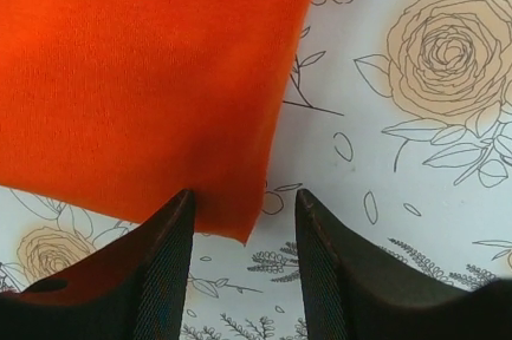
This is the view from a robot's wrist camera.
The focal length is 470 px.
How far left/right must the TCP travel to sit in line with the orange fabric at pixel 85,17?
Left: 4.8 centimeters
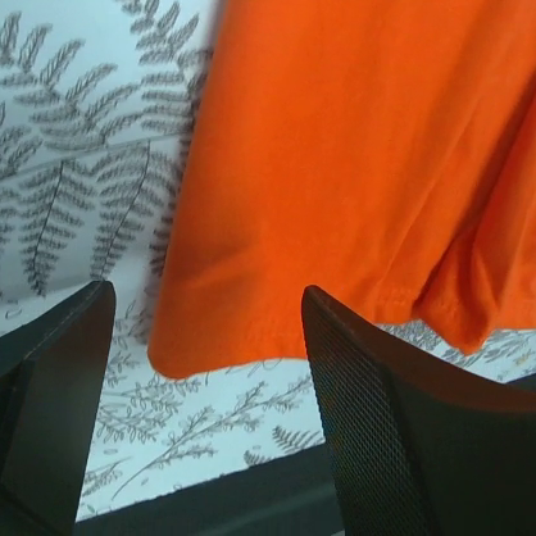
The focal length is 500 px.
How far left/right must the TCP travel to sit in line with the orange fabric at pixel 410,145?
Right: 7.1 centimeters
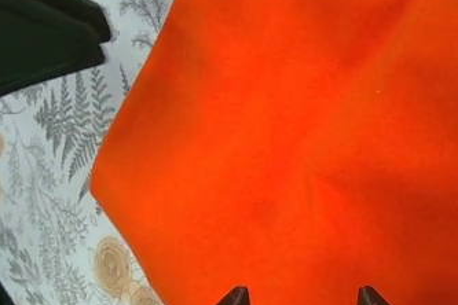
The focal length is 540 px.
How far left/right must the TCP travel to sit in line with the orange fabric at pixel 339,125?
Right: 1.4 centimeters
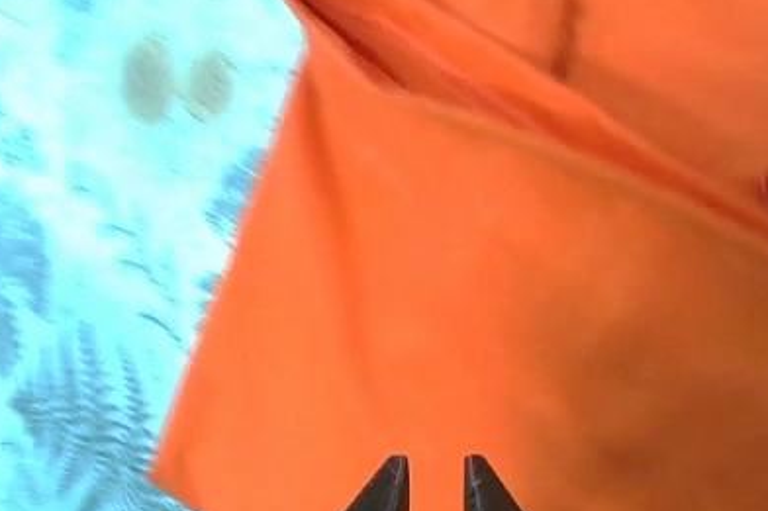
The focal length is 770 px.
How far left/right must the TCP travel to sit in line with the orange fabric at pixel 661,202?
Right: 5.0 centimeters
